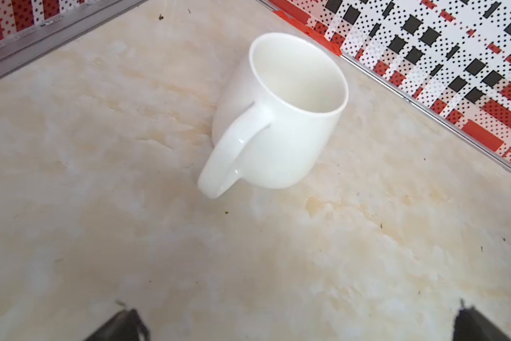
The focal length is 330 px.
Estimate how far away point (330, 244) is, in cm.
27.3
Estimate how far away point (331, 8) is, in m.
0.485
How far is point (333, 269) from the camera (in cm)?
26.1
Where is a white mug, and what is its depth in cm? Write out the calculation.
Position in the image: (275, 151)
Edge pixels: (244, 179), (312, 43)
Apparent size = √((312 - 244)² + (179 - 43)²) = 152 px
Physical size ≈ 11.5 cm
Distance = focal length · physical size / apparent size = 330 · 11.5 / 152 = 25.0 cm
